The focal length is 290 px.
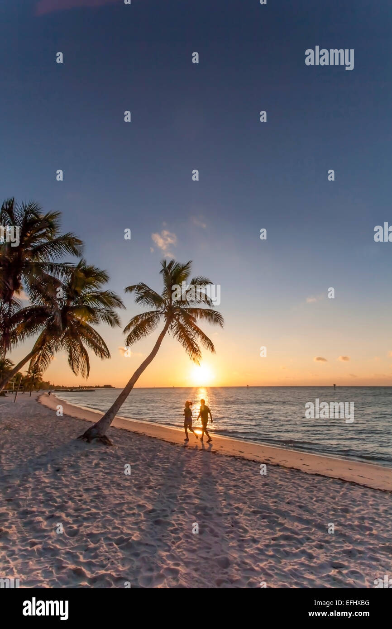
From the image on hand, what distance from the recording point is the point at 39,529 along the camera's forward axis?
5.41 meters

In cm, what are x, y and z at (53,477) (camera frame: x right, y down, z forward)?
(-411, 471, 841)

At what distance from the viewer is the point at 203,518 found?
20.9 ft

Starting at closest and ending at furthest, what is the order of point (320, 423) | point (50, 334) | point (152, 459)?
point (152, 459), point (50, 334), point (320, 423)

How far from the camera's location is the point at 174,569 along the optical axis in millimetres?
4449

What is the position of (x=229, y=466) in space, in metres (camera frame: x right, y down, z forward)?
(1.30, 5.87, 11.28)

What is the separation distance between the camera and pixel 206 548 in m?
5.13

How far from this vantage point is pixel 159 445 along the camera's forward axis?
15062 mm

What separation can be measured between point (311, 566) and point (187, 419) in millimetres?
12702

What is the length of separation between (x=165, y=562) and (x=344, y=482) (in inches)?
321

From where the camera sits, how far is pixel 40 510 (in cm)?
619

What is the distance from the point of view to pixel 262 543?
5.45m

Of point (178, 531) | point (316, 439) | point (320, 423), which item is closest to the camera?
point (178, 531)

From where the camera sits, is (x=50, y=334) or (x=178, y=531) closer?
(x=178, y=531)

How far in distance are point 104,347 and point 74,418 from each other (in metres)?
13.4

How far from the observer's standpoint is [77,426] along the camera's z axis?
20.9 meters

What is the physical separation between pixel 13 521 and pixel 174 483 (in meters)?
4.30

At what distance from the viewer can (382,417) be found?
38688mm

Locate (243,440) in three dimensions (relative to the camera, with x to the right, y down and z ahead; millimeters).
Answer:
(3250, 8611, 19859)

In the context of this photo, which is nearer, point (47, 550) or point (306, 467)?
point (47, 550)

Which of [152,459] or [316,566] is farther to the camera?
[152,459]

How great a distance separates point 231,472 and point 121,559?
6.44m

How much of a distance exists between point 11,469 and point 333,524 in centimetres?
918
